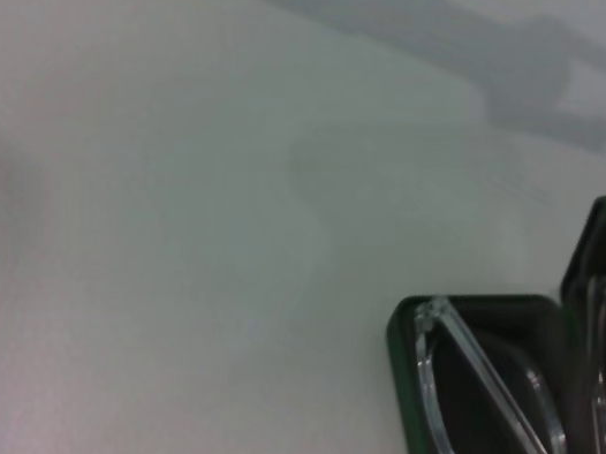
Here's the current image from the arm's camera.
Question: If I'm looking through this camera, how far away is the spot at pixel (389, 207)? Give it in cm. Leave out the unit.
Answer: 29.9

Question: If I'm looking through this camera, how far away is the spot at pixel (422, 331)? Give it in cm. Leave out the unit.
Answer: 24.1

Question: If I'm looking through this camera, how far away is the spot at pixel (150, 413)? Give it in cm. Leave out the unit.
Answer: 22.9

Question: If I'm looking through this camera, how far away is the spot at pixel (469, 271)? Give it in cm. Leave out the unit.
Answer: 28.7

